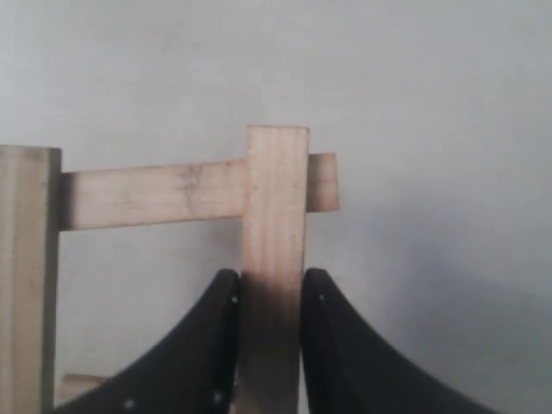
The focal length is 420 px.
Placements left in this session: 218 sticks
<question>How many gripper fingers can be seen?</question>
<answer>Two gripper fingers can be seen.</answer>
<question>I want to know how far point (209,78) is from the camera. (in centimetres) Leave out the unit.</question>
<answer>22.4</answer>
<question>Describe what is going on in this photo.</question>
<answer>Several pale wooden sticks are arranged in a crossing, ladder-like layout over a plain surface. The gripper's fingers are on either side of one upright stick, which lies across the top of a horizontal one.</answer>
<question>Compare the depth of the held stick at (276,224) and point (145,88); which is closer to the camera?</question>
<answer>held stick at (276,224)</answer>
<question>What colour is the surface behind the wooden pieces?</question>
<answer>The surface is grey.</answer>
<question>Estimate how far from the lens the cross stick at (154,195) is. (in centimetres) Leave out the unit.</question>
<answer>11.3</answer>
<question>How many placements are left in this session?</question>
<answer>218 sticks</answer>
<question>What's the z-distance of point (369,382) from the camera in centimetres? Leave out the unit.</question>
<answer>6.7</answer>
